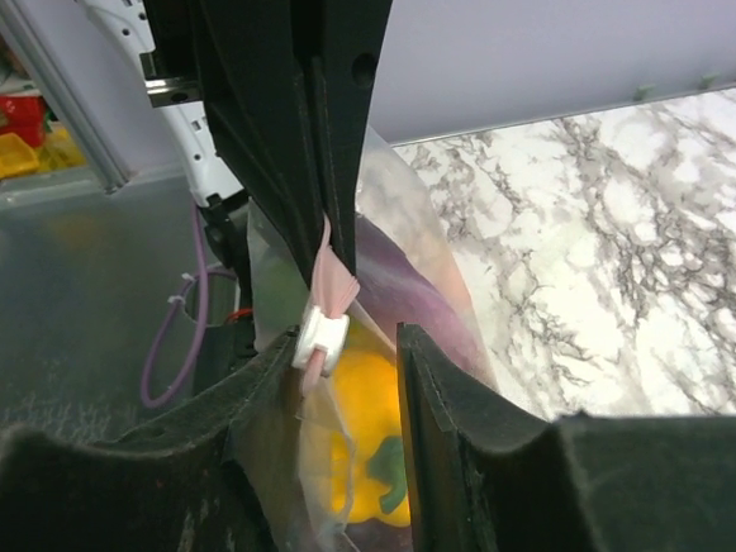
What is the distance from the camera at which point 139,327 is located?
1.856 feet

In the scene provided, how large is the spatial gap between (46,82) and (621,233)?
0.731 meters

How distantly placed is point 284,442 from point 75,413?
1.633 ft

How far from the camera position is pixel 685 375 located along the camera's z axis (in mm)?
438

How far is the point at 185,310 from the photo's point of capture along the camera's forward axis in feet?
1.867

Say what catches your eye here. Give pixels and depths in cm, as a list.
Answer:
- white slider (319, 341): 11.7 cm

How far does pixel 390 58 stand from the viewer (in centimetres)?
68.6

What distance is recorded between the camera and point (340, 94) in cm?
13.8

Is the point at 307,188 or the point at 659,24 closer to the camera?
the point at 307,188

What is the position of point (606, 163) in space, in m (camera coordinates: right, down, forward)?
(0.311, -0.146, 0.640)

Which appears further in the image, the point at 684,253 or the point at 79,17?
the point at 79,17

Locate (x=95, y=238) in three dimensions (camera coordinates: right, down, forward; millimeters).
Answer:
(-375, -51, 683)

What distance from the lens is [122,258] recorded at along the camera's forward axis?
0.647 metres

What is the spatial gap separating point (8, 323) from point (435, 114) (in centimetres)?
63.9

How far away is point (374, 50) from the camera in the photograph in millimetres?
134

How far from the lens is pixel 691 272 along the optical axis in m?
0.509

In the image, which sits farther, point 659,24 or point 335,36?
point 659,24

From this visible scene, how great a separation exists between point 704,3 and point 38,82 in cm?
90.2
